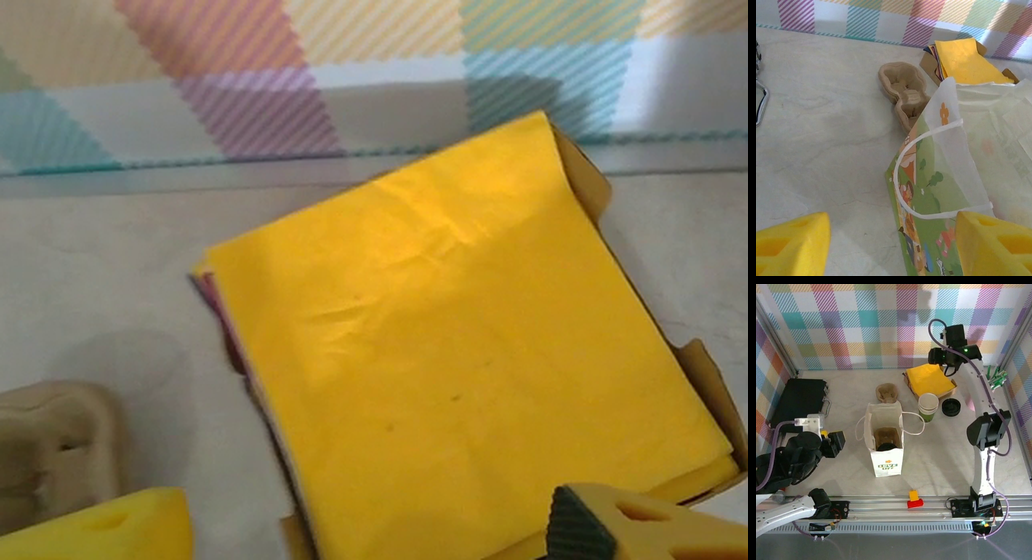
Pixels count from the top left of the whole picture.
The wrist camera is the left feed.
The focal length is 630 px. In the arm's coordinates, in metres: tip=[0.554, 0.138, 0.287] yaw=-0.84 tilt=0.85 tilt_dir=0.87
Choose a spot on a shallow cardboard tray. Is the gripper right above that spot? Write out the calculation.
Shallow cardboard tray: at (725, 397)
Going straight down, the gripper lands at: (446, 529)
Offset right in the picture ≈ 0.129 m
Offset up in the picture ≈ 0.054 m
Picture right, in the arm's axes = (cos(yaw), sin(yaw)) = (cos(-0.84), sin(-0.84)) = (0.667, -0.745)
Picture up, in the arm's axes = (-sin(yaw), cos(yaw)) = (0.745, 0.667)
Move = offset right × picture right + offset up × picture up = 0.129 × (0.667, -0.745) + 0.054 × (0.745, 0.667) = (0.126, -0.060) m
Goal = tip + move = (0.554, 0.138) + (0.126, -0.060) = (0.680, 0.078) m
Length of the move = √(0.126² + (-0.060)²) = 0.140 m
Lined up (within 0.02 m)? 0.140 ≥ 0.02, so no
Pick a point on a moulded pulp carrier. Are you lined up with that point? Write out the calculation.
Moulded pulp carrier: at (26, 458)
Going straight down, the gripper lands at: (446, 529)
Offset right in the picture ≈ -0.249 m
Offset up in the picture ≈ 0.042 m
Picture right, in the arm's axes = (cos(yaw), sin(yaw)) = (cos(-0.84), sin(-0.84)) = (0.667, -0.745)
Picture up, in the arm's axes = (-sin(yaw), cos(yaw)) = (0.745, 0.667)
Move = offset right × picture right + offset up × picture up = -0.249 × (0.667, -0.745) + 0.042 × (0.745, 0.667) = (-0.135, 0.214) m
Goal = tip + move = (0.554, 0.138) + (-0.135, 0.214) = (0.419, 0.352) m
Length of the move = √((-0.135)² + 0.214²) = 0.253 m
Lined up (within 0.02 m)? 0.253 ≥ 0.02, so no
